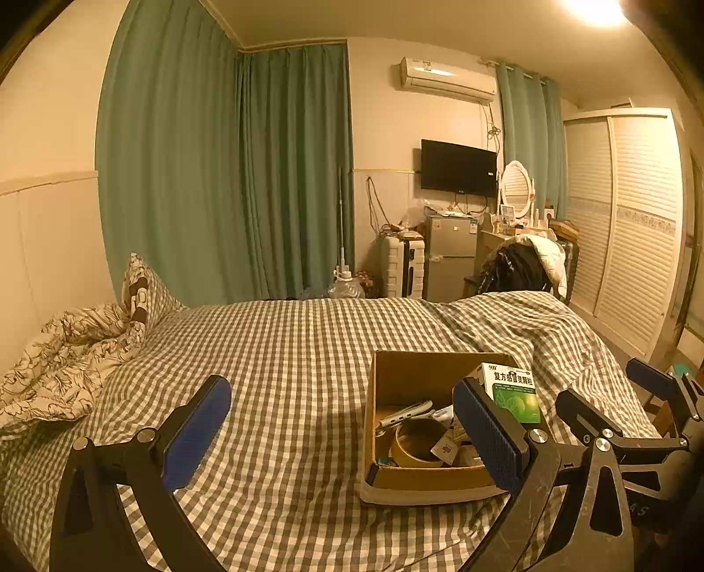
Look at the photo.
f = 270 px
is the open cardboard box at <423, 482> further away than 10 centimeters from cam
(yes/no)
yes

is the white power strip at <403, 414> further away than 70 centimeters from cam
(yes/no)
no

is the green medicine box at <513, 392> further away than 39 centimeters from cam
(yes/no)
no

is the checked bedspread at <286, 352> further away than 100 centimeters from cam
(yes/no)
no

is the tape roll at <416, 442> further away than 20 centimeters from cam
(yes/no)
yes

